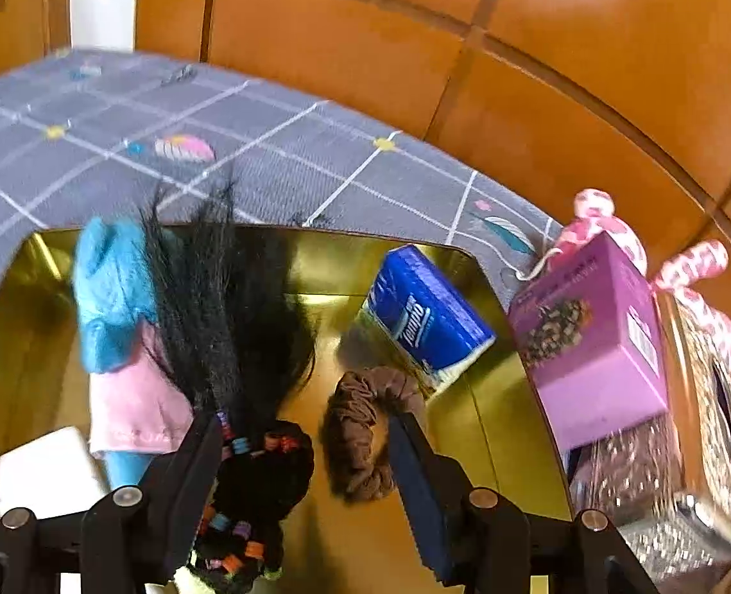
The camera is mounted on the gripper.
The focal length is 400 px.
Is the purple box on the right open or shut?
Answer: It looks shut
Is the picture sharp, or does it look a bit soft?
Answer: It looks a bit soft, with fine details smeared, though the main objects are still easy to make out.
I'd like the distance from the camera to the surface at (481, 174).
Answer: 462 mm.
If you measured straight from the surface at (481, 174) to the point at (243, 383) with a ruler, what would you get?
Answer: 412 mm.
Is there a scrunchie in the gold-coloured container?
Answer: Yes, there is a brown scrunchie in it.
